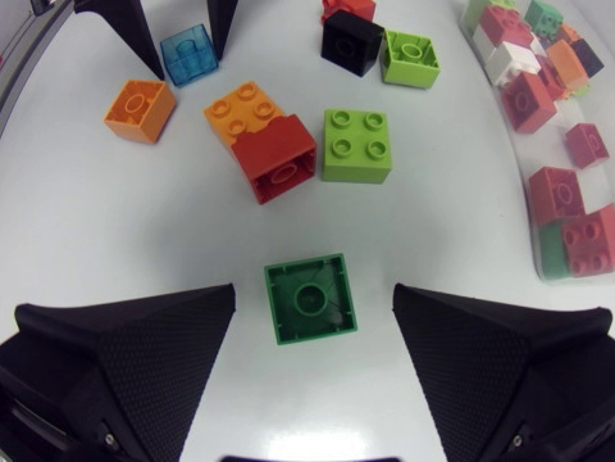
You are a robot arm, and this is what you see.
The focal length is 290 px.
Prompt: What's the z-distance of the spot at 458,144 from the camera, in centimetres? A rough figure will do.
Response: Maybe 15 cm.

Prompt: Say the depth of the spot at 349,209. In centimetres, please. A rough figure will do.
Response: Close to 14 cm.

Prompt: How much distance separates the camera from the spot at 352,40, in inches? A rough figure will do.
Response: Estimated at 5 in.

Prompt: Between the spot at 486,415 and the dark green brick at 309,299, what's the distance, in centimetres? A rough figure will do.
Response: It comes to 8 cm.

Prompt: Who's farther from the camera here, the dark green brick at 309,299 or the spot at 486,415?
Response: The more distant is the dark green brick at 309,299.

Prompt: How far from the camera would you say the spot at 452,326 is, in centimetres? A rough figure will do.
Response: It's about 7 cm away.

